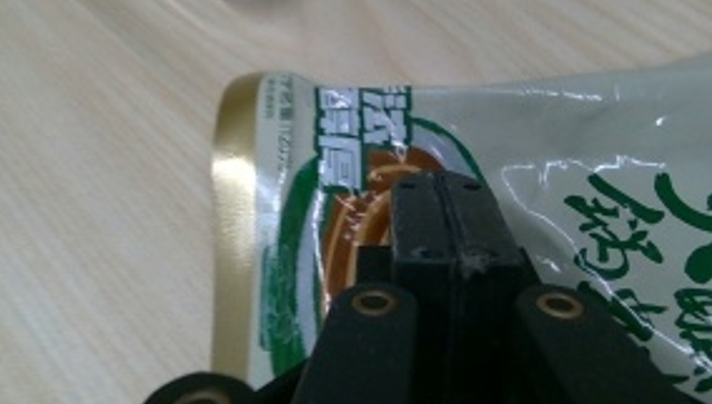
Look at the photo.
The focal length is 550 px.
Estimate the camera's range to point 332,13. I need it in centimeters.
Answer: The camera is 15.4 cm from point 332,13.
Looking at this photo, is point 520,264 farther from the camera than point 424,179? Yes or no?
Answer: no
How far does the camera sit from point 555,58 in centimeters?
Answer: The camera is 14.3 cm from point 555,58.
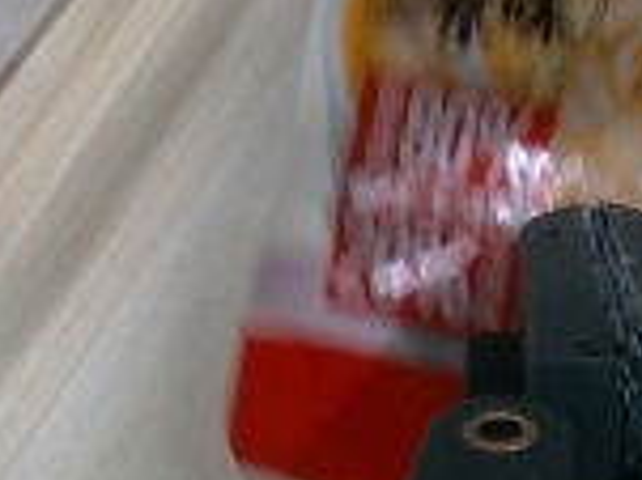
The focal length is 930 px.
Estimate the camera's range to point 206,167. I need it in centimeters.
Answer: The camera is 16.3 cm from point 206,167.
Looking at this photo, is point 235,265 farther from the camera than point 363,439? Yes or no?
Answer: yes
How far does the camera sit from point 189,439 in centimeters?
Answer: The camera is 14.6 cm from point 189,439.
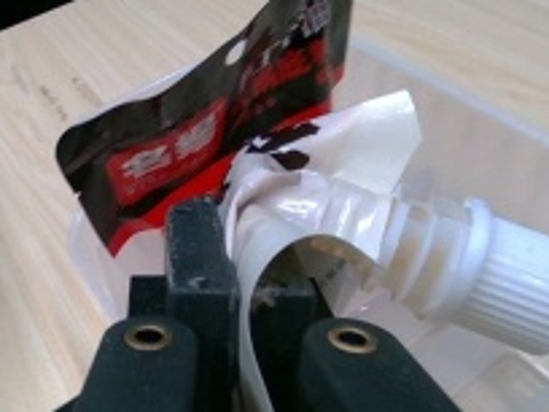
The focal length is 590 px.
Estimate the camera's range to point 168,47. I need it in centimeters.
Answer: The camera is 43.4 cm from point 168,47.
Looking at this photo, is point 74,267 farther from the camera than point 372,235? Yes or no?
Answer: yes
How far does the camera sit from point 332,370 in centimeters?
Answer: The camera is 6.6 cm from point 332,370.
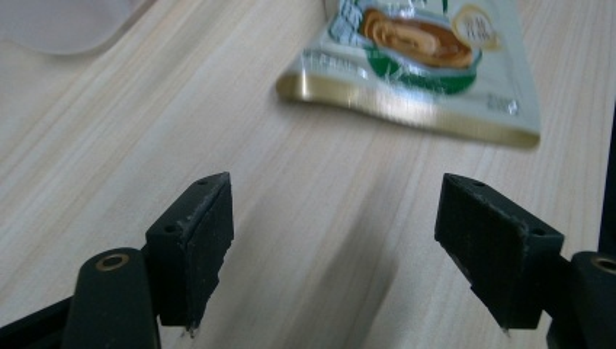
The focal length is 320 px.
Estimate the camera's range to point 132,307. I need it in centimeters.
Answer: The camera is 5.2 cm from point 132,307.
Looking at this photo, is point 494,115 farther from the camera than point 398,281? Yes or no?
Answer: yes
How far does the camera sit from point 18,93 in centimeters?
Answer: The camera is 12.6 cm from point 18,93.
